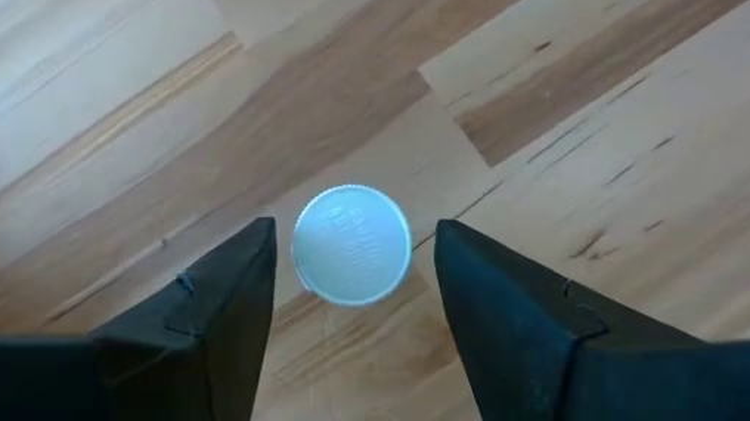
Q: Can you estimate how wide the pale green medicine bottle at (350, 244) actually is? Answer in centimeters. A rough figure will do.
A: I'd say 3 cm.
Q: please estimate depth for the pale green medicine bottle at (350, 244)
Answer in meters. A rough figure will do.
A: The camera is 0.10 m from the pale green medicine bottle at (350, 244).
